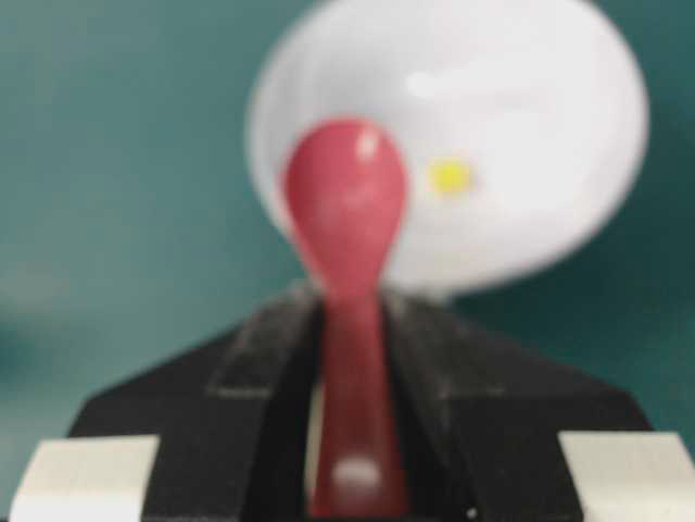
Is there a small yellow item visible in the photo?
Yes, there is

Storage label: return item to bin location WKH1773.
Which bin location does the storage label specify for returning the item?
The label specifies bin location WKH1773.

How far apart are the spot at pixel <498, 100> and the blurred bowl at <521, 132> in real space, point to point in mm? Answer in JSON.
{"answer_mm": 19}

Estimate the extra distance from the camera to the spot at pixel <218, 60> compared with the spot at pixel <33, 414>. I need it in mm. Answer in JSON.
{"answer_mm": 64}

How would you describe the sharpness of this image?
Blurry and out of focus

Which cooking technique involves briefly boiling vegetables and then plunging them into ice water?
Blanching

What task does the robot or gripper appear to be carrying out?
Handling a utensil near a dish

